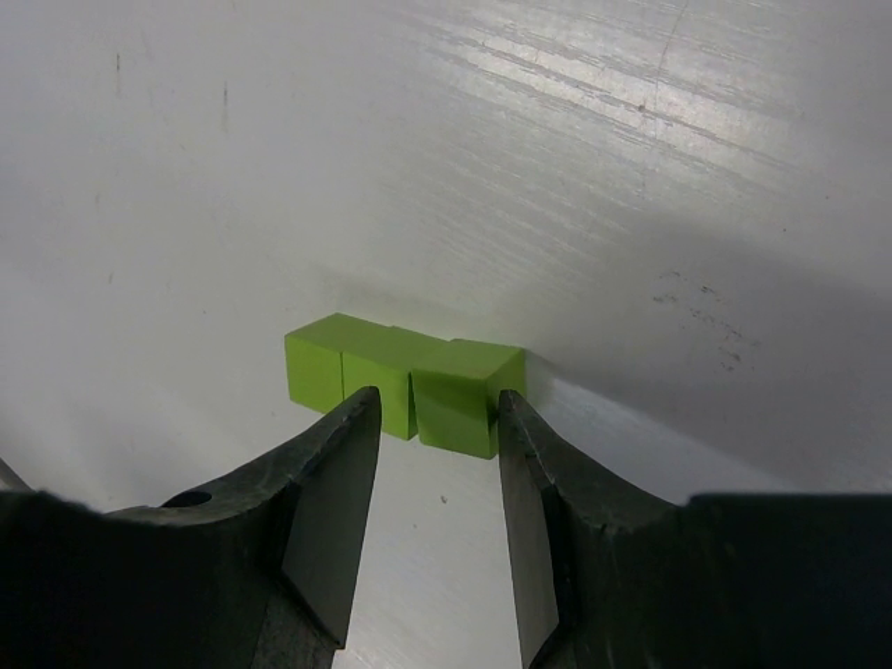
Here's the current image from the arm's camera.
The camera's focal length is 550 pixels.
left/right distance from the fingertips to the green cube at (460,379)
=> Right by 0.006 m
